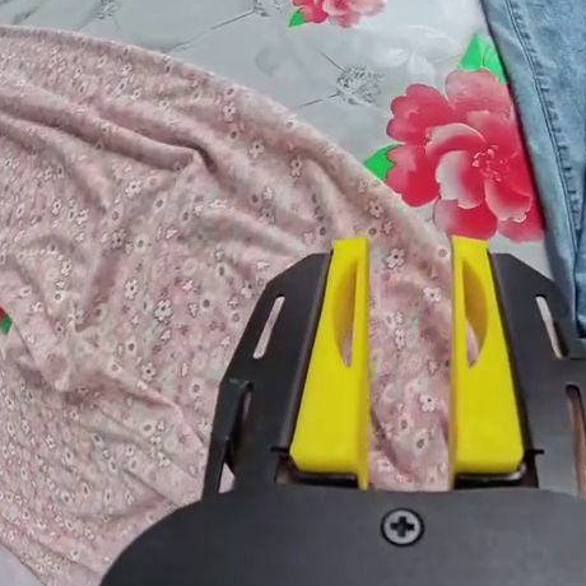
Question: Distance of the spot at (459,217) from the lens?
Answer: Approximately 20 cm.

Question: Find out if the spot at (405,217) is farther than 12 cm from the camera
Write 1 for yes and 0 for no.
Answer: 1

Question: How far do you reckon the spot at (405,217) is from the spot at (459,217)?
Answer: Approximately 3 cm.

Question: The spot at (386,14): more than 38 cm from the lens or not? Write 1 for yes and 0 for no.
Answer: 0

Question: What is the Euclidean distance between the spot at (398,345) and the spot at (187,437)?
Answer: Approximately 15 cm.

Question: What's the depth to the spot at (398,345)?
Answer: Approximately 21 cm.

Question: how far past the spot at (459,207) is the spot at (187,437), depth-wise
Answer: Approximately 3 cm.

